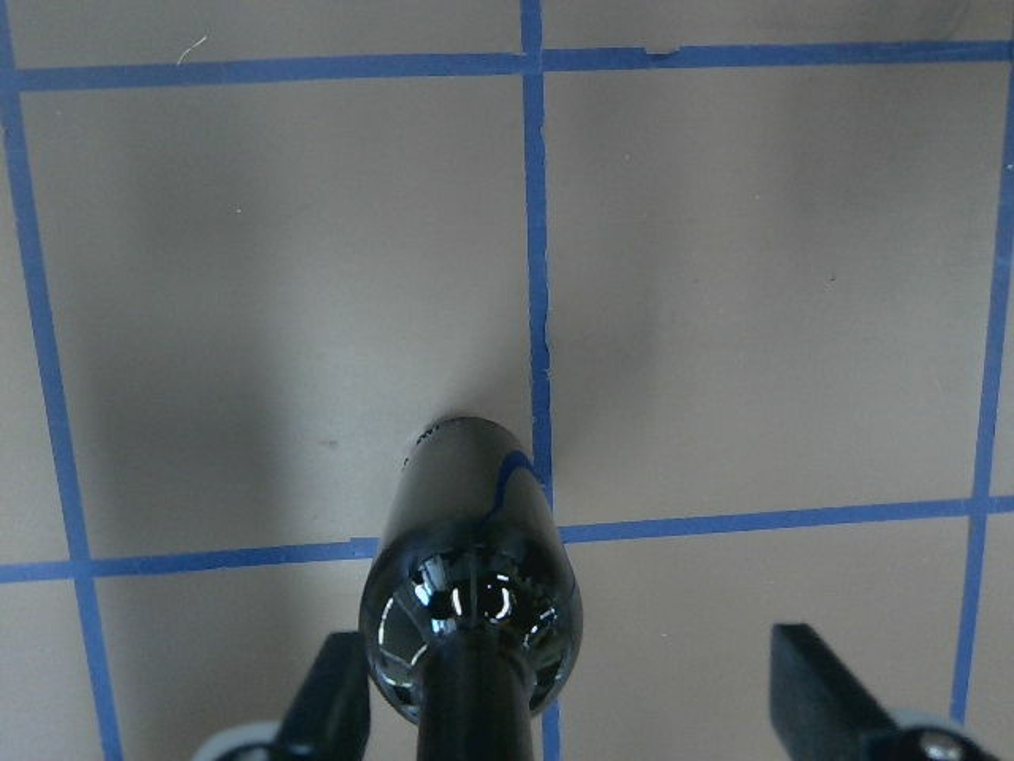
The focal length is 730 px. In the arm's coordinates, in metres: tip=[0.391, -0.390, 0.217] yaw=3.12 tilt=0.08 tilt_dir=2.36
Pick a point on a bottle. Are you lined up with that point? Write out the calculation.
Bottle: pixel (472, 627)
Where the gripper would land: (531, 514)
Offset right in the picture: about -0.021 m
Offset up in the picture: about -0.018 m
Picture right, in the arm's axes = (cos(yaw), sin(yaw)) = (cos(3.12), sin(3.12)) = (-1.000, 0.022)
Picture up, in the arm's axes = (-sin(yaw), cos(yaw)) = (-0.022, -1.000)
Move = offset right * picture right + offset up * picture up = -0.021 * (-1.000, 0.022) + (-0.018) * (-0.022, -1.000) = (0.021, 0.018) m
New position = tip + move = (0.391, -0.390) + (0.021, 0.018) = (0.412, -0.372) m
Length of the move = sqrt(0.021^2 + 0.018^2) = 0.028 m
Lined up (within 0.02 m)? 0.028 >= 0.02, so no
